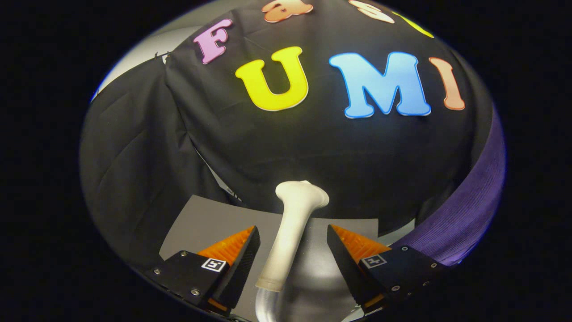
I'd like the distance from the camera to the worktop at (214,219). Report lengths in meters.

That's 0.293 m.

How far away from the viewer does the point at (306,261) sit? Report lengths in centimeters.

That's 17.6 cm.

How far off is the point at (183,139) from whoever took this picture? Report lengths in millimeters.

Maybe 666 mm.

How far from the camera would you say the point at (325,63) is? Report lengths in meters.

I'd say 0.369 m.

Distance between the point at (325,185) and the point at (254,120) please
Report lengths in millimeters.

Approximately 466 mm.

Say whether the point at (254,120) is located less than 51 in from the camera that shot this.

Yep.

